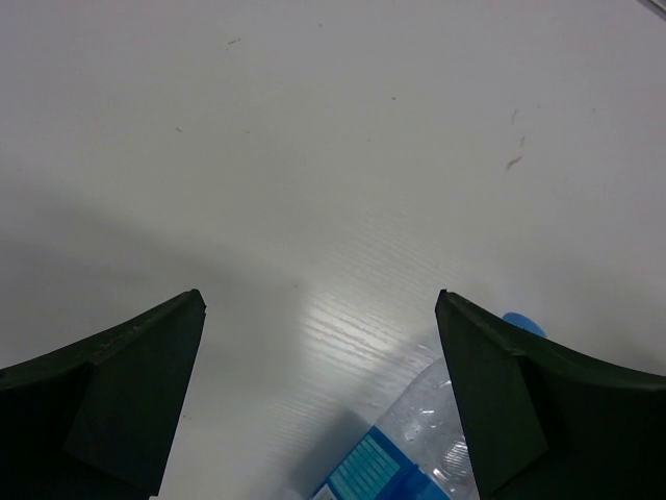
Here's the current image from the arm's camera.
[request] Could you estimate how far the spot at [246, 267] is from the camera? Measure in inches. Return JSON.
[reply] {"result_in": 10}
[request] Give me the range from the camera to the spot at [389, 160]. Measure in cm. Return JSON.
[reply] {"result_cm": 29}
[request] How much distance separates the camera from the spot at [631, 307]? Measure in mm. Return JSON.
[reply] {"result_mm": 335}
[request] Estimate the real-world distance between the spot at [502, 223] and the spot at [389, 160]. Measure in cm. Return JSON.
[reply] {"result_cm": 10}
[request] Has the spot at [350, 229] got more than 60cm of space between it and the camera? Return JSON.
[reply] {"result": false}
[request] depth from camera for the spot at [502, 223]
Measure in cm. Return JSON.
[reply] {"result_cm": 31}
